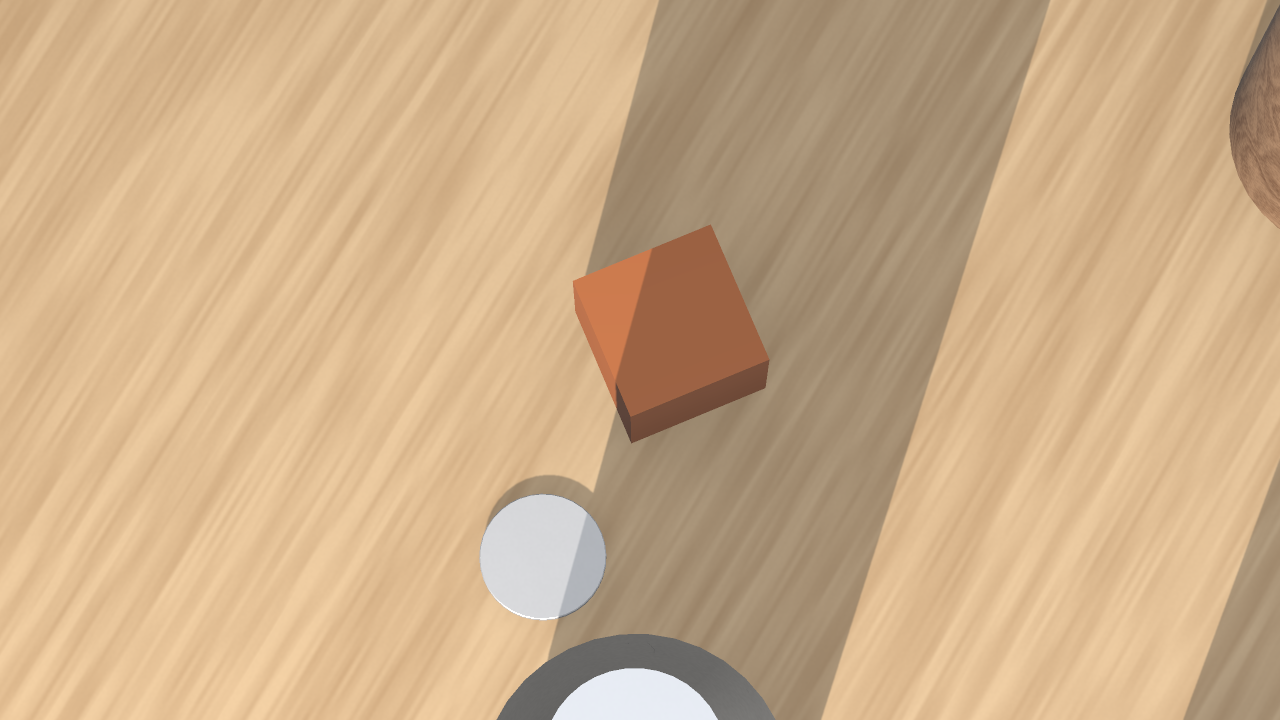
| the coin at x=542, y=557 observed depth | 0.856 metres. |
| pixel x=342, y=454 camera range | 0.863 metres. |
| distance the cube at x=671, y=333 to the coin at x=542, y=557 | 0.055 metres. |
| pixel x=97, y=152 vs pixel x=593, y=691 nearer camera | Pixel x=593, y=691. |
| range to the cube at x=671, y=333 | 0.837 metres. |
| direct distance pixel x=342, y=454–pixel x=679, y=416 | 0.069 metres. |
